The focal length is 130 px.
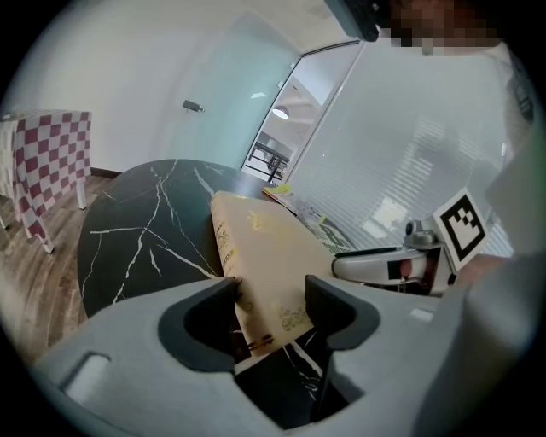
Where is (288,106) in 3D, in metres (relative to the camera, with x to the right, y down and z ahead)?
(0.399, -2.640, 2.516)

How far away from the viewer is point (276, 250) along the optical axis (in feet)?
0.41

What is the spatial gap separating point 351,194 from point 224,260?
677 mm

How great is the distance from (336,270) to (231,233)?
123 mm

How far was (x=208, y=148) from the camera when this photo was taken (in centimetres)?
122.6

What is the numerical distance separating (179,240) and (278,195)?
1.298 feet

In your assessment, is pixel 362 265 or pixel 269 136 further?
pixel 269 136

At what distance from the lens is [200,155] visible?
3.987ft

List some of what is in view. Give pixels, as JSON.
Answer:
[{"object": "black tabletop", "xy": [144, 230]}]

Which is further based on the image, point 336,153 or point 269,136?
point 269,136

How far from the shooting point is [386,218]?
18.11 inches

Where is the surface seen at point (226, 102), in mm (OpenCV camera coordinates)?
(-464, -1156, 1016)

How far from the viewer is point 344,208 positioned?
616 mm

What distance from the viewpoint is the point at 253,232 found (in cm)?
13.1

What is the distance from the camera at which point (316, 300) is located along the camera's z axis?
7.5 centimetres

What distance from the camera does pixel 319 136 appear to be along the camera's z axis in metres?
0.75

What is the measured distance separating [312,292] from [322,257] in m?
0.07

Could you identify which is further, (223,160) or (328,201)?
(223,160)
